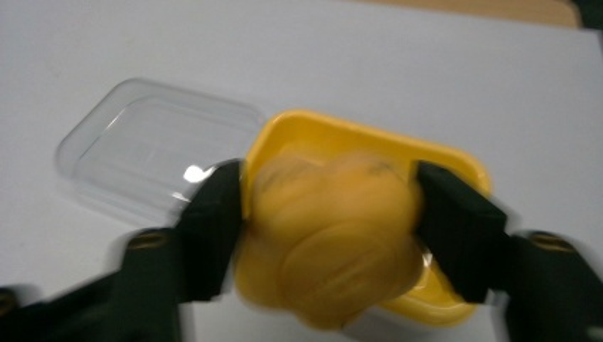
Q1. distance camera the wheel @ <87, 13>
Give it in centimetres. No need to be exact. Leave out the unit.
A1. wheel not visible

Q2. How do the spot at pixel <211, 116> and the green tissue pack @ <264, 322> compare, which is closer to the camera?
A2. not in this picture

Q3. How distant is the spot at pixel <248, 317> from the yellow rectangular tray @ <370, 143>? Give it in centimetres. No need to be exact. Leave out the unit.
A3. 12

